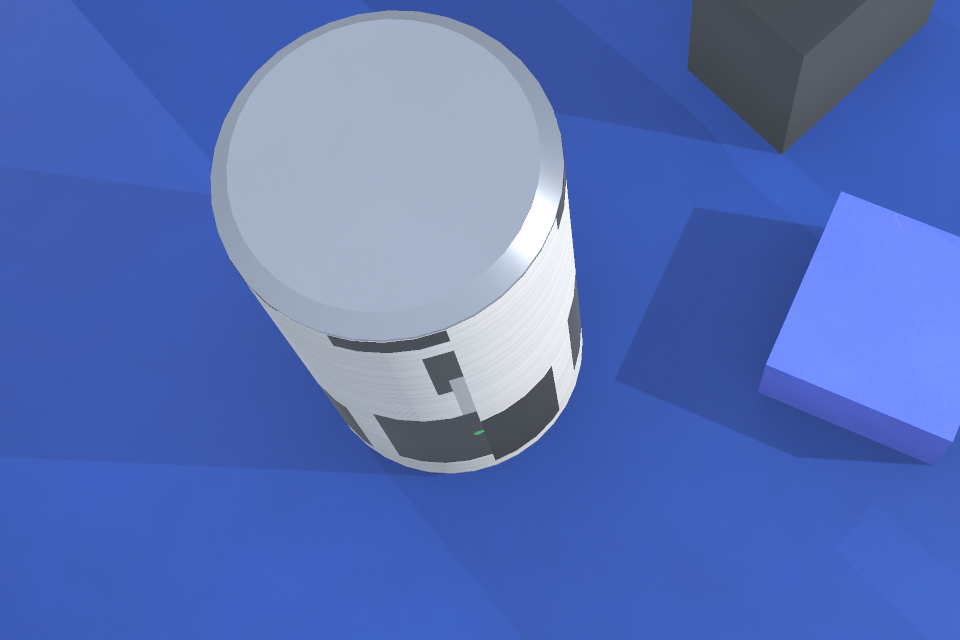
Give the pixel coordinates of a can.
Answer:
(409, 233)

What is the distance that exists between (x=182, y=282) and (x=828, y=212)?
0.557ft

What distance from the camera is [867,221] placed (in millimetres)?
376

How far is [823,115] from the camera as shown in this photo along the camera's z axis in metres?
0.41

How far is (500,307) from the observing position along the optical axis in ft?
0.94

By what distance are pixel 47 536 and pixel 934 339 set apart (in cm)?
22.4

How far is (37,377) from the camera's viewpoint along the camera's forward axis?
1.345 feet

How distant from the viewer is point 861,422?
376 millimetres

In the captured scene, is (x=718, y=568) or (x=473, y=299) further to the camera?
(x=718, y=568)

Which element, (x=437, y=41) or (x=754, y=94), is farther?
(x=754, y=94)

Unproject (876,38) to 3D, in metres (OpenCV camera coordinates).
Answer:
(0.099, -0.070, 0.391)

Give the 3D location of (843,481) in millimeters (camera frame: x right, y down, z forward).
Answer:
(89, 39, 382)

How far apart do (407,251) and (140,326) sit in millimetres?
153

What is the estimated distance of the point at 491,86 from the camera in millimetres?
288

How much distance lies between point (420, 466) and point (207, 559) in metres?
0.06

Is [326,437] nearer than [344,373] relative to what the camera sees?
No

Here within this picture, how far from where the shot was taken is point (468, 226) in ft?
0.92

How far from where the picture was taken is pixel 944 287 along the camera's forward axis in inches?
14.53
